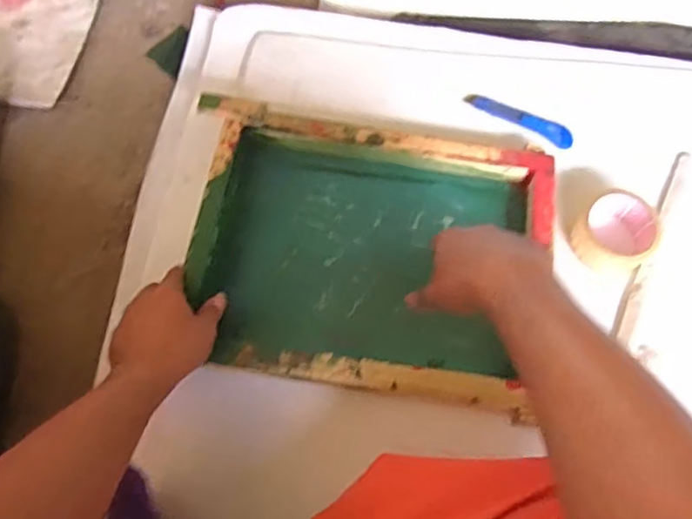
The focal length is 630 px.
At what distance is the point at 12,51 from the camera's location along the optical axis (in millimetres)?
865

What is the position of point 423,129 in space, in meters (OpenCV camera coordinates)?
(0.095, -0.159, 0.762)

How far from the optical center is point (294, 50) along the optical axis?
0.817 metres

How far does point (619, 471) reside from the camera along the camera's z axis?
296 mm

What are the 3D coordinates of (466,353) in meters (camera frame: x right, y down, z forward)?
(0.133, 0.103, 0.681)

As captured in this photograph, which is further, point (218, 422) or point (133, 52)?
point (133, 52)

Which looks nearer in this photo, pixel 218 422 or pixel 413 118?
pixel 218 422

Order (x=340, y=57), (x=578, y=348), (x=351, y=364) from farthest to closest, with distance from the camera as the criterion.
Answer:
(x=340, y=57)
(x=351, y=364)
(x=578, y=348)

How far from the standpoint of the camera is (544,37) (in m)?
0.897

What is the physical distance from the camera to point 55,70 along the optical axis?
2.811 ft

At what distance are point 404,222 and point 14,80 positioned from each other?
553 mm

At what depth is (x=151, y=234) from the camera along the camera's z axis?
0.743m

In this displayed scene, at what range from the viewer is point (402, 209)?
0.738 metres

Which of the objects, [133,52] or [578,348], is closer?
[578,348]

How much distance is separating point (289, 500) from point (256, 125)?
1.376 ft

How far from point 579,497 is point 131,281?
1.834 feet

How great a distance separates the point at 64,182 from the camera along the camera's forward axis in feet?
2.686

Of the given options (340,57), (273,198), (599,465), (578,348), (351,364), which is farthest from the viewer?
(340,57)

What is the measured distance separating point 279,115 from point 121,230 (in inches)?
10.19

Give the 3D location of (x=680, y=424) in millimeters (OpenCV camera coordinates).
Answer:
(168, 83, 308)

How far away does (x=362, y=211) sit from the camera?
2.404 ft

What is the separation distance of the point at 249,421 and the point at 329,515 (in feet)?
0.487

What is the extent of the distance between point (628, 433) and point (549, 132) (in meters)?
0.538
